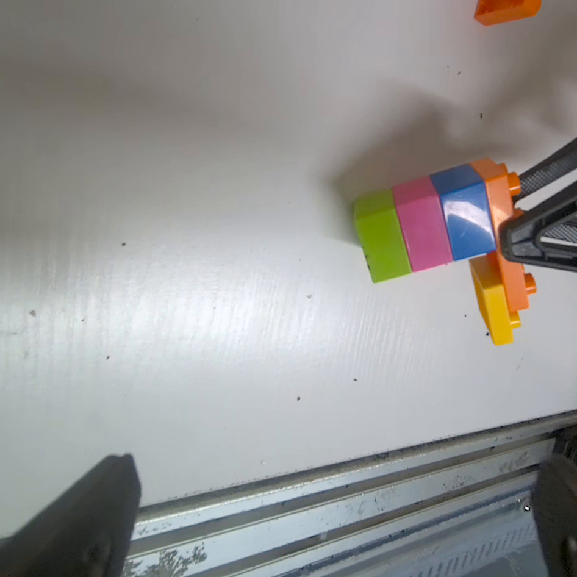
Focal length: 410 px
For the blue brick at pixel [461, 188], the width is 21 millimeters.
